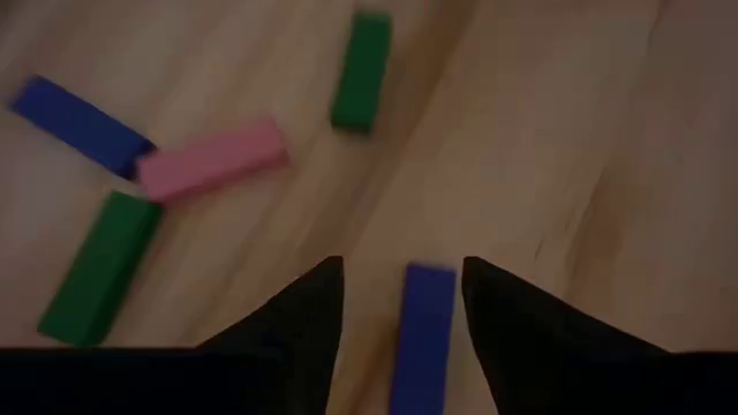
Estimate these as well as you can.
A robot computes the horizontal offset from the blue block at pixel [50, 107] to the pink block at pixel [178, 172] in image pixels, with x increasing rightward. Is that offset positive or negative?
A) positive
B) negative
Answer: A
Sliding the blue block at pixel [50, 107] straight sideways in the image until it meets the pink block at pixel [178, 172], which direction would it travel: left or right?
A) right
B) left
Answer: A
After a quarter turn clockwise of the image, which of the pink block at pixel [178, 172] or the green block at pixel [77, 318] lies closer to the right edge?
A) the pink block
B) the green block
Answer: A
